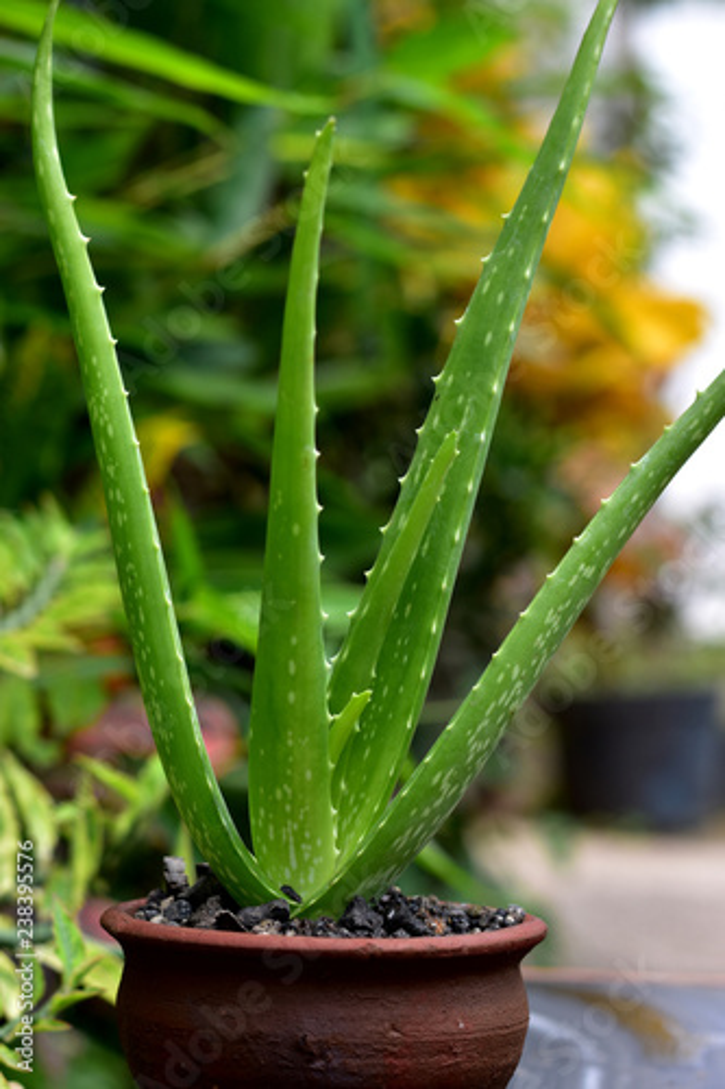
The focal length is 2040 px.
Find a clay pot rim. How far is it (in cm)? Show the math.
Location: (318, 948)
Opposite edges: (101, 922), (536, 944)
Apparent size = √((536 − 101)² + (944 − 922)²) = 436 px
Actual size ≈ 14.2 cm
Distance from the camera = focal length × actual size ÷ apparent size = 2040 × 14.2 ÷ 436 = 66.4 cm
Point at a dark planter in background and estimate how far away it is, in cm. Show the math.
Location: (643, 756)
Opposite edges: (562, 752), (719, 763)
Apparent size = √((719 − 562)² + (763 − 752)²) = 157 px
Actual size ≈ 30.5 cm
Distance from the camera = focal length × actual size ÷ apparent size = 2040 × 30.5 ÷ 157 = 396.3 cm
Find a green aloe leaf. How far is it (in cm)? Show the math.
Location: (295, 600)
Opposite edges: (288, 881), (327, 129)
Apparent size = √((327 − 288)² + (881 − 129)²) = 753 px
Actual size ≈ 25.4 cm
Distance from the camera = focal length × actual size ÷ apparent size = 2040 × 25.4 ÷ 753 = 68.8 cm
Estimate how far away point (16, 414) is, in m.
1.495
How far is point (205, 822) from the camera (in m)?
0.684
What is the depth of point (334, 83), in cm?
170.3
